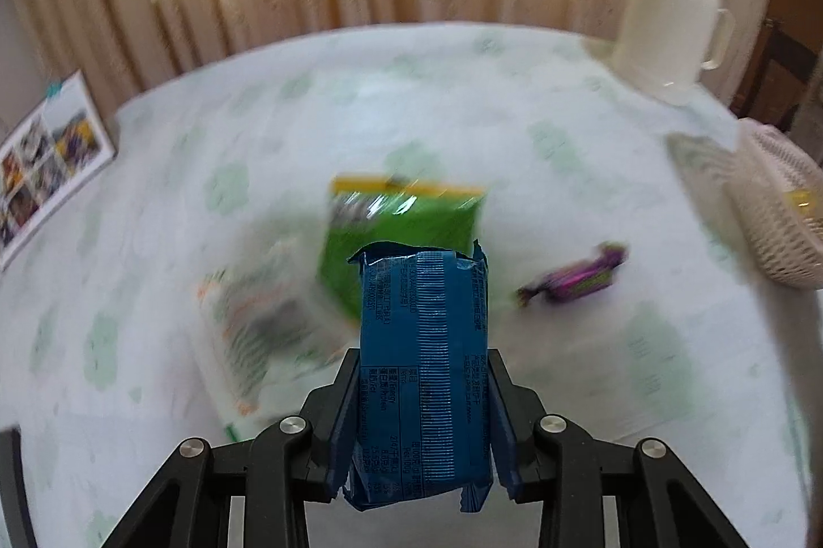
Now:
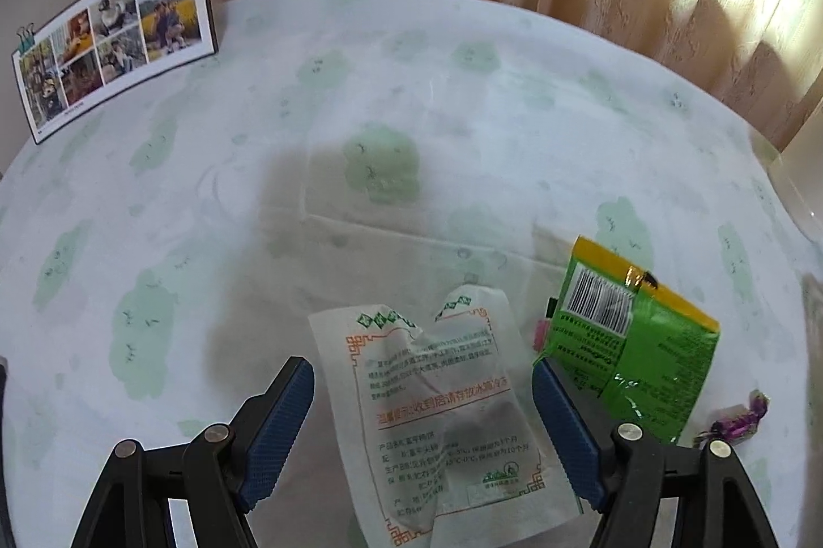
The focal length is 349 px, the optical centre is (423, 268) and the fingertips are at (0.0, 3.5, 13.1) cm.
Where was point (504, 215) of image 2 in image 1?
[308, 190]
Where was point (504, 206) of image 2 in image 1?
[308, 184]
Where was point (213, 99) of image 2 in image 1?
[119, 189]
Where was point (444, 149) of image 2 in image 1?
[268, 163]
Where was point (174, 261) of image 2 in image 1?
[113, 298]
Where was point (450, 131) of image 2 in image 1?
[272, 149]
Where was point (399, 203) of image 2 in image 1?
[238, 209]
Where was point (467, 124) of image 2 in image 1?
[284, 139]
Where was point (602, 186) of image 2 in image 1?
[394, 139]
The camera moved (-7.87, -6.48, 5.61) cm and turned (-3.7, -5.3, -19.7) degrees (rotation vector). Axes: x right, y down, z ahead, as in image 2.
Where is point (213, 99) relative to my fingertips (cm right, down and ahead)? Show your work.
In image 1: (119, 189)
Lens distortion: too large to triangulate
Depth ≈ 22.3 cm
Right of the camera ≈ -17.3 cm
Down from the camera ≈ -13.8 cm
From the fingertips = (right, down, depth) − fingertips = (-17.3, -13.8, 22.3) − (0.0, 3.5, 13.1) = (-17.3, -17.3, 9.2) cm
Is that point where the fingertips would close? no
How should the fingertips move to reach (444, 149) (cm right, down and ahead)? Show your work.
In image 1: (268, 163)
Lens distortion: too large to triangulate
Depth ≈ 20.4 cm
Right of the camera ≈ 1.3 cm
Down from the camera ≈ -7.3 cm
From the fingertips = (right, down, depth) − fingertips = (1.3, -7.3, 20.4) − (0.0, 3.5, 13.1) = (1.3, -10.8, 7.3) cm
Is that point where the fingertips would close? no
